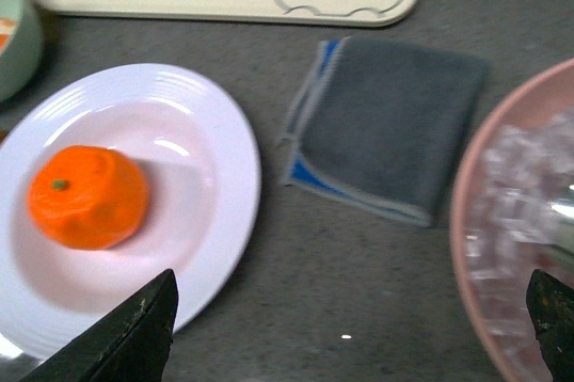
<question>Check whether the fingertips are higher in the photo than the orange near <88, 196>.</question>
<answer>No.</answer>
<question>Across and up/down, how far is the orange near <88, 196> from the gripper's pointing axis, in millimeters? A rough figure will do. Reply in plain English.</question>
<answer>The in-plane displacement from the gripper axis to the orange near <88, 196> amounts to 151 mm to the left and 72 mm down.</answer>
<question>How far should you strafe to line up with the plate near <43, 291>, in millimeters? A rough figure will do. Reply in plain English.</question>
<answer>Laterally, the plate near <43, 291> lies away from the gripper tips by 191 mm to the left.</answer>
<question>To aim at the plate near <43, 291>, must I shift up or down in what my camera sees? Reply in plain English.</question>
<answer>Pointing the TCP at the plate near <43, 291> means moving it in the image down.</answer>
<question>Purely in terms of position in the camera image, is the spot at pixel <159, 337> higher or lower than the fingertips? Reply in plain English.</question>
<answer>In the camera image, the spot at pixel <159, 337> appears lower than the fingertips.</answer>
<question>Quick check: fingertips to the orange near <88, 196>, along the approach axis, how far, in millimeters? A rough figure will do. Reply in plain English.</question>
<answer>Ignoring sideways offset, the orange near <88, 196> is ahead of the fingertips along the approach axis by 155 mm.</answer>
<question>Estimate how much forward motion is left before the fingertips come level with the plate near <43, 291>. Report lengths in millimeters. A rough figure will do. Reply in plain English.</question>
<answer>Along the gripper's pointing direction, the plate near <43, 291> lies ahead of the fingertips by 136 mm.</answer>
